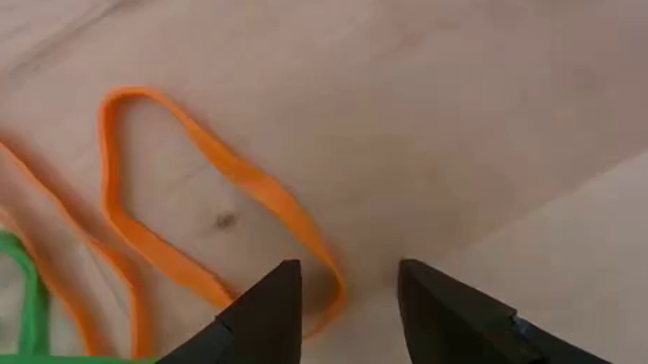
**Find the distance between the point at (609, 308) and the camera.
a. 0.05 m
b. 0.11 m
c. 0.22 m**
b.

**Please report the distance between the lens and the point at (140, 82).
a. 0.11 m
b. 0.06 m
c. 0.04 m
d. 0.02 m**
a.

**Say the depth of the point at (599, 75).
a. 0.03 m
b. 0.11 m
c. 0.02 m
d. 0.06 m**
b.

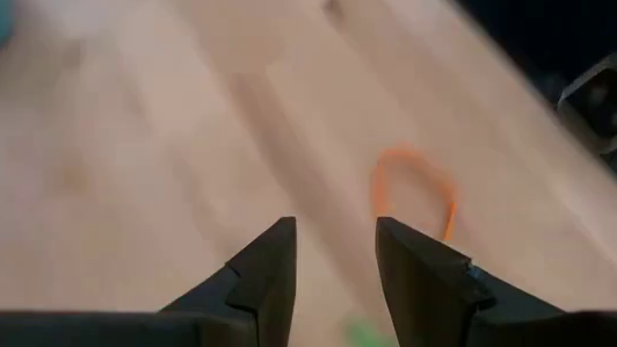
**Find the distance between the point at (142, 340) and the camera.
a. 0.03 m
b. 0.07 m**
a.

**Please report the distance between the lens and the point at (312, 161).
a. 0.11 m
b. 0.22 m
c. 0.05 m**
b.

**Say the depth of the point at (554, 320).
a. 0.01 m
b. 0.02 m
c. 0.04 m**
c.

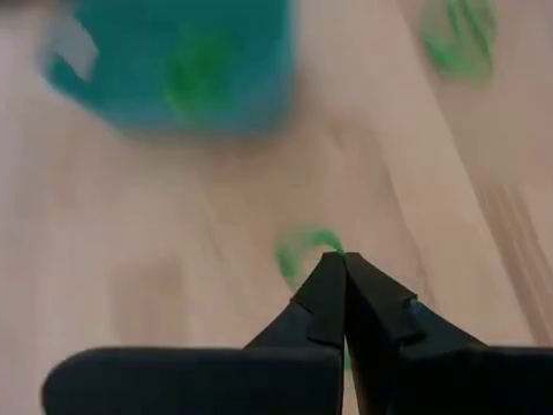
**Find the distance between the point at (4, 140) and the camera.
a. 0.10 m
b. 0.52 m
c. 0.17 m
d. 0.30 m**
d.

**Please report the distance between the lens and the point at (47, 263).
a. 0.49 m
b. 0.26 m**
b.

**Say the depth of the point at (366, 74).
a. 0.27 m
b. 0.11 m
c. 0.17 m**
a.

